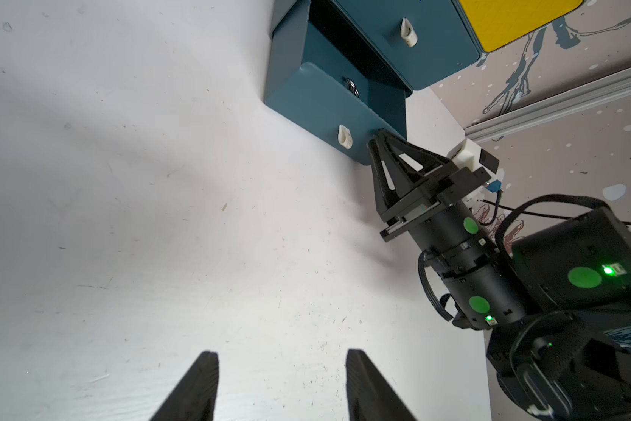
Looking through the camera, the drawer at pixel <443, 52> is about 10.9 inches away.
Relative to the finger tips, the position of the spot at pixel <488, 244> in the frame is higher.
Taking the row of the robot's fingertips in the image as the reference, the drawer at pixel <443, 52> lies above it.
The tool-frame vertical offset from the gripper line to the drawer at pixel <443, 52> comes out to 4.4 inches up.
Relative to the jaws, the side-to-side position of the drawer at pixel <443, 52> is 6.8 inches right.
